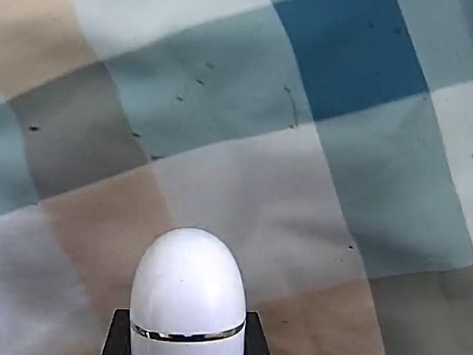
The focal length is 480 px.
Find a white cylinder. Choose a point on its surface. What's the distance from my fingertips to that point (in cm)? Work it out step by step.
Where the fingertips would meet: pixel (186, 334), depth ~ 12.9 cm
White cylinder: pixel (186, 289), depth ~ 8.3 cm
Ahead = object depth - fingertip depth = 8.3 - 12.9 = -4.6 cm
Right of the fingertips ~ 0.0 cm
Down from the fingertips ~ -2.1 cm
Straight-line distance = sqrt(ahead**2 + right**2 + down**2) = sqrt((-4.6)**2 + 0.0**2 + (-2.1)**2) = 5.1 cm
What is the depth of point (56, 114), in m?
0.113
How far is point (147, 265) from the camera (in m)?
0.090
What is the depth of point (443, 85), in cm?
9.2
